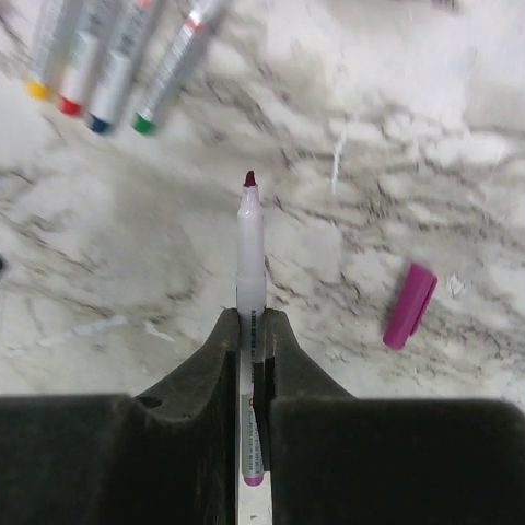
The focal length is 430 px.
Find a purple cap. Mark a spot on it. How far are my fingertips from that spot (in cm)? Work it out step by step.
Where the fingertips would meet: at (254, 317), depth: about 14.9 cm
Purple cap: at (409, 303), depth: about 19.7 cm
Forward = object depth - fingertip depth = 19.7 - 14.9 = 4.8 cm
Right of the fingertips: about 6.9 cm
Down from the fingertips: about 0.0 cm
Straight-line distance = sqrt(forward^2 + right^2 + down^2) = sqrt(4.8^2 + 6.9^2 + 0.0^2) = 8.4 cm
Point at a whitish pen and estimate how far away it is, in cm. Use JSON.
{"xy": [249, 245], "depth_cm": 13.0}
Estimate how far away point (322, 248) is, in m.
0.208
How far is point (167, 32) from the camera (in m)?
0.193
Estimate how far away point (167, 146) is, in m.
0.208
